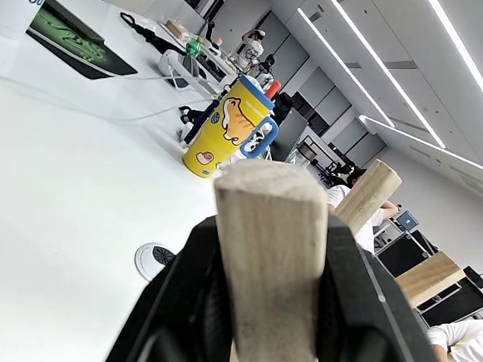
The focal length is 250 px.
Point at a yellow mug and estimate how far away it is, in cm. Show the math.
Location: (240, 114)
Opposite edges: (201, 176), (265, 97)
Span in pixels = sqrt((265 - 201)^2 + (176 - 97)^2) = 102 px
Real span ≈ 19.9 cm
Distance from the camera = focal length * real span / span in pixels = 250 * 19.9 / 102 = 48.8 cm
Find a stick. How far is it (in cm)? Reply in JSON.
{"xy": [272, 203], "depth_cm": 5.6}
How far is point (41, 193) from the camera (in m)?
0.239
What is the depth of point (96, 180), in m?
0.304
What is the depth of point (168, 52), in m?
0.821
